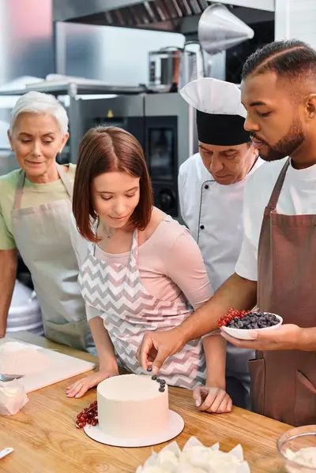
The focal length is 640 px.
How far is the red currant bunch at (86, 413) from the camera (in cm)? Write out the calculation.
Opposite edges: (95, 400), (94, 426)
True span: about 6.5 cm
Apparent span = sqrt((95 - 94)^2 + (426 - 400)^2) = 26 px
Distance from the camera = focal length * true span / apparent span = 640 * 6.5 / 26 = 160.0 cm
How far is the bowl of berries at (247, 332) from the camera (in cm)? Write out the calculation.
Opposite edges: (228, 335), (282, 318)
True span: about 13.1 cm
Apparent span = sqrt((282 - 228)^2 + (335 - 318)^2) = 57 px
Distance from the camera = focal length * true span / apparent span = 640 * 13.1 / 57 = 147.1 cm
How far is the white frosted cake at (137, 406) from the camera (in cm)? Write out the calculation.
Opposite edges: (97, 405), (168, 405)
True span: about 17.3 cm
Apparent span = 168 - 97 = 71 px
Distance from the camera = focal length * true span / apparent span = 640 * 17.3 / 71 = 155.9 cm
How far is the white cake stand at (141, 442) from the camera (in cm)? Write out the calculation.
Opposite edges: (90, 438), (183, 421)
True span: about 22.9 cm
Apparent span = sqrt((183 - 90)^2 + (438 - 421)^2) = 95 px
Distance from the camera = focal length * true span / apparent span = 640 * 22.9 / 95 = 154.3 cm
